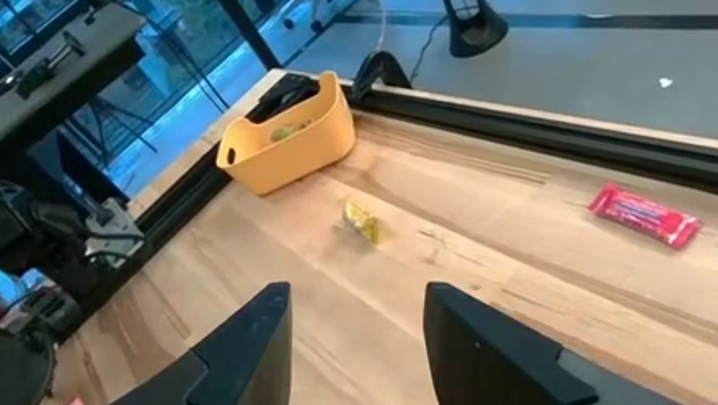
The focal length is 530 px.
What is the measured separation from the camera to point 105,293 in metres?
0.609

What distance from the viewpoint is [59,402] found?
1.690 feet

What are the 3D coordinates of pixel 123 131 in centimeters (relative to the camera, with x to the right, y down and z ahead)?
(-154.9, -46.5, 338.0)

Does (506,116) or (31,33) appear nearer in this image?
(506,116)

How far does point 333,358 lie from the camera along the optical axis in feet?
1.300

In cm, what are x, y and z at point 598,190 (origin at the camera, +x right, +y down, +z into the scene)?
(16.9, -0.8, 39.2)

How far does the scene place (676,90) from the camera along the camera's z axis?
5.291ft

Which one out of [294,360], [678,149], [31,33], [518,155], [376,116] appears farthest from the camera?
[31,33]

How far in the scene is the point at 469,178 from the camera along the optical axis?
0.464 metres

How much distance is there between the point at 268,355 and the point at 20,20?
3.698 m

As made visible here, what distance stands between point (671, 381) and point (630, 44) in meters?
1.834

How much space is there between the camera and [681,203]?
1.162 feet

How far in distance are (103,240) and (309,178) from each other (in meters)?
0.285

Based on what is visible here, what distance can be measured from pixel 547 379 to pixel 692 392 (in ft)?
0.869

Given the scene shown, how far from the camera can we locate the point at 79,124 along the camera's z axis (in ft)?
10.709

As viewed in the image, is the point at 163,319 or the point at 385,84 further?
the point at 385,84

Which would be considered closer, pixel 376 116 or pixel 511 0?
pixel 376 116

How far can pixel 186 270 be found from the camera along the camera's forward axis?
0.575 meters

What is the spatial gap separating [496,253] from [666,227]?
4.18 inches

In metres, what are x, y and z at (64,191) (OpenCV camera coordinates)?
(-0.601, -0.022, 1.036)

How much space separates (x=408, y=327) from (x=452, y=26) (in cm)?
215.9

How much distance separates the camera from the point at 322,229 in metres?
0.511

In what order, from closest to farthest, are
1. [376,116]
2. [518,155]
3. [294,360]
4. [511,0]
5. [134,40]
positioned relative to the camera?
[294,360] < [518,155] < [376,116] < [134,40] < [511,0]
